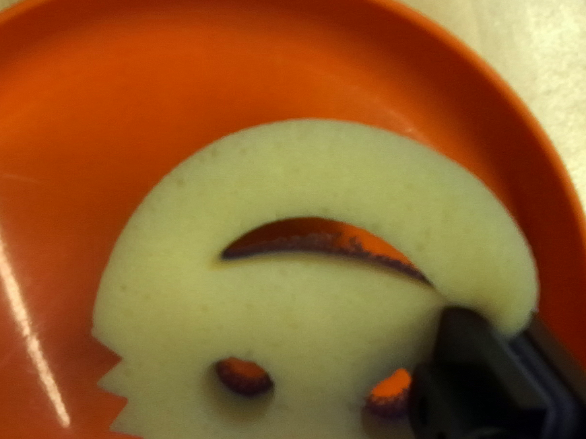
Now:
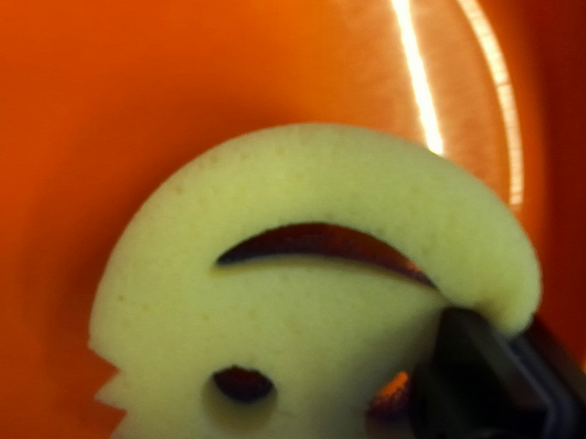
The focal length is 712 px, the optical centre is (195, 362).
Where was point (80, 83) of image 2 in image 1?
hidden
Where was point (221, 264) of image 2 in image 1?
moved
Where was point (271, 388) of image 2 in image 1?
moved
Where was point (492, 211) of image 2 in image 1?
moved
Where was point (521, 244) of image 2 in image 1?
moved
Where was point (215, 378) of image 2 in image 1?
moved
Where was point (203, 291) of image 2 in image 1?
moved
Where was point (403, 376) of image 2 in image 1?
moved
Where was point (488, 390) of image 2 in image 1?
on the gripper
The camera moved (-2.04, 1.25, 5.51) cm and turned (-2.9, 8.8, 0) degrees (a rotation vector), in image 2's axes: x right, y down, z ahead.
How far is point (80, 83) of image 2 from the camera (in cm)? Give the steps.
Same point in image 1: hidden, so can't triangulate
Depth by eye ~ 16.9 cm
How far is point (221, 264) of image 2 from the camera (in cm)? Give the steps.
Same point in image 1: it moved, so can't triangulate
Depth by eye ~ 14.5 cm
